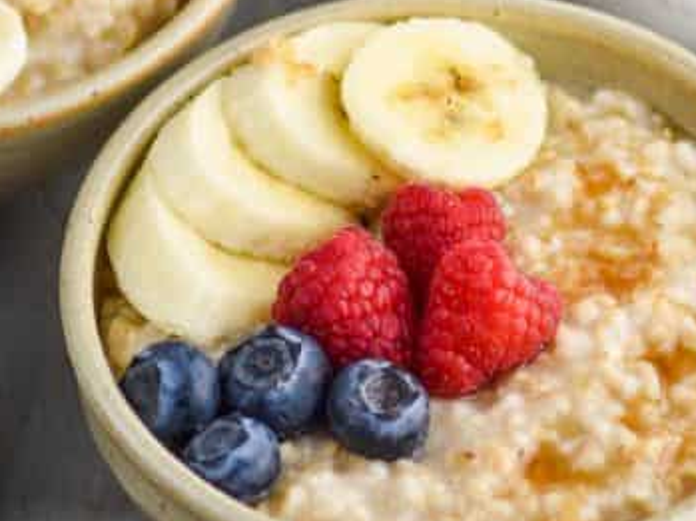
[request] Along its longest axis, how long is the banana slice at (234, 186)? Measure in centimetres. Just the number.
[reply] 3.1
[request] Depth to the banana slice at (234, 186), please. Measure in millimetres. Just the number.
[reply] 789
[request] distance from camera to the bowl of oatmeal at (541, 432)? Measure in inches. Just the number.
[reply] 30.0
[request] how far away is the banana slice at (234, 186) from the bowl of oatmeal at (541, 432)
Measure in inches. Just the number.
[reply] 2.6
